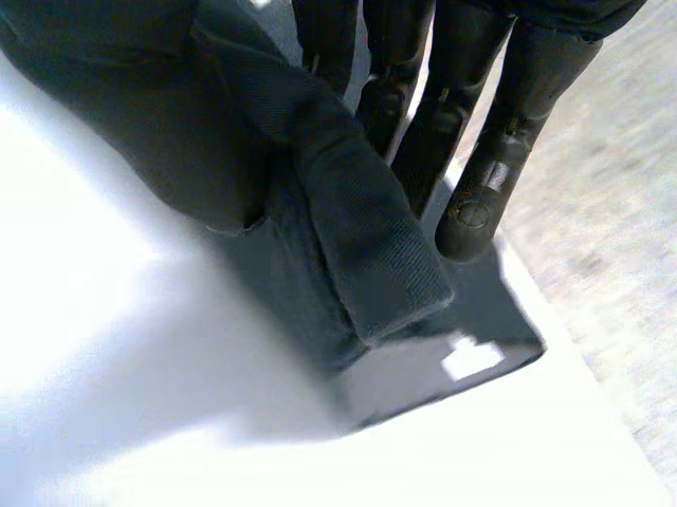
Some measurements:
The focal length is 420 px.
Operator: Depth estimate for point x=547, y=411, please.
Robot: Point x=547, y=411 sits about 36.8 cm away.
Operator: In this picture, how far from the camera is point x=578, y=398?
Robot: 43.7 cm.
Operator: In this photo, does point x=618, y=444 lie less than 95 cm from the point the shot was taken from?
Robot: Yes.
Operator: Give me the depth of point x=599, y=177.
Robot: It's about 48.5 cm away.
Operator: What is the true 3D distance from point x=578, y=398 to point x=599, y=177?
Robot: That's roughly 25.3 cm.
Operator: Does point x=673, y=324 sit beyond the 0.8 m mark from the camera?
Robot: No.
